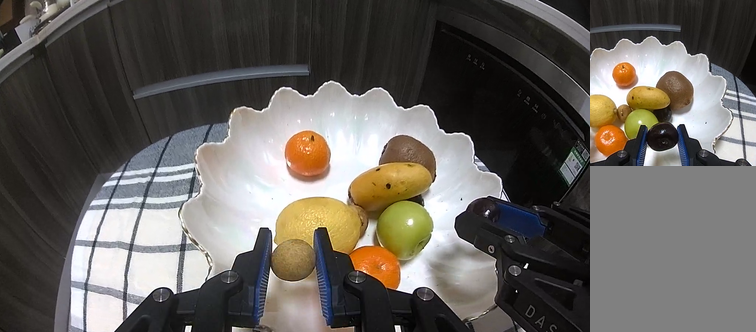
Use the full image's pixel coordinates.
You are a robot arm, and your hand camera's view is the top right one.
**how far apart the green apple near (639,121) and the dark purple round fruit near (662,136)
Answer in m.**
approximately 0.062 metres

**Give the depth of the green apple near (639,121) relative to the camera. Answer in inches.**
approximately 6.0 inches

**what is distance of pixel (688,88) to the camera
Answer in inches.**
approximately 7.7 inches

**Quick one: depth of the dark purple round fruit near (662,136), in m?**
approximately 0.101 metres

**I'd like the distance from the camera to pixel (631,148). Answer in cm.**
approximately 7.8 centimetres

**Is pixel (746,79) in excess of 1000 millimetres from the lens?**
nope

